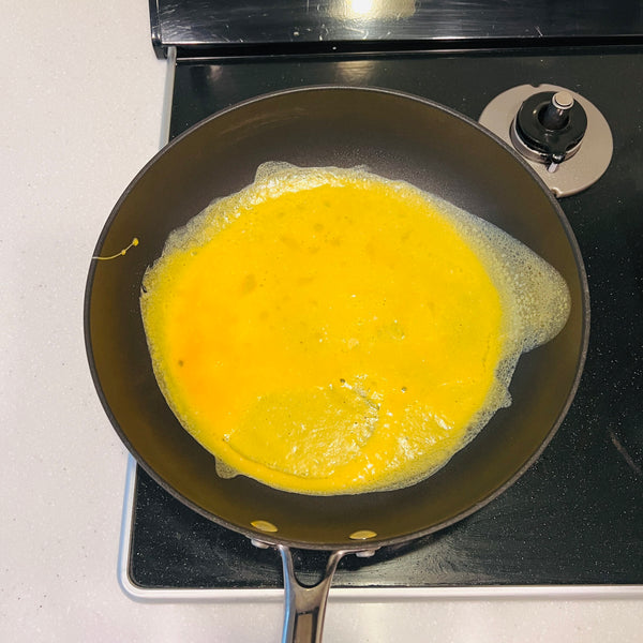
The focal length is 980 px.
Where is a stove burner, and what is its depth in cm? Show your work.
Position in the image: (553, 134)
Endpoints: (496, 96), (604, 169)
Span in the image = sqrt((604 - 496)**2 + (169 - 96)**2) = 130 px
True span ~ 8.6 cm
Depth = focal length * true span / span in the image = 980 * 8.6 / 130 = 64.8 cm
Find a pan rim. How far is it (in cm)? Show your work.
Position in the image: (345, 543)
Endpoints: (92, 368), (585, 290)
Span in the image = sqrt((585 - 92)**2 + (368 - 290)**2) = 499 px
True span ~ 26.5 cm
Depth = focal length * true span / span in the image = 980 * 26.5 / 499 = 52.0 cm
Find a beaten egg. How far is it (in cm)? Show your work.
Position in the image: (340, 327)
Endpoints: (147, 337), (568, 311)
Span in the image = sqrt((568 - 147)**2 + (337 - 311)**2) = 422 px
True span ~ 27.0 cm
Depth = focal length * true span / span in the image = 980 * 27.0 / 422 = 62.7 cm
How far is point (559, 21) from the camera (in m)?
0.68
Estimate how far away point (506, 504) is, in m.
0.58
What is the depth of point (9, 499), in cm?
59.4
